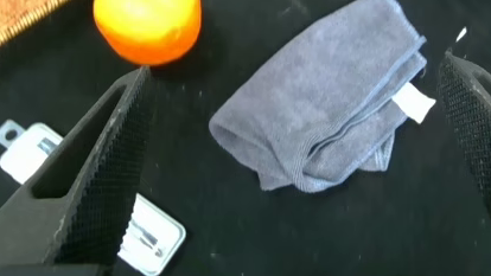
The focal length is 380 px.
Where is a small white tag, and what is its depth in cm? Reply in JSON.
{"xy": [408, 98], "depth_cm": 30.4}
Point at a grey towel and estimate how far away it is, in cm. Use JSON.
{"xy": [305, 123], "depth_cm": 26.6}
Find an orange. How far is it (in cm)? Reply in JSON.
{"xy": [147, 4], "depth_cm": 23.5}
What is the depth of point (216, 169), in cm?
27.2
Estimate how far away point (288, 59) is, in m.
0.298
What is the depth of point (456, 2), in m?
0.384
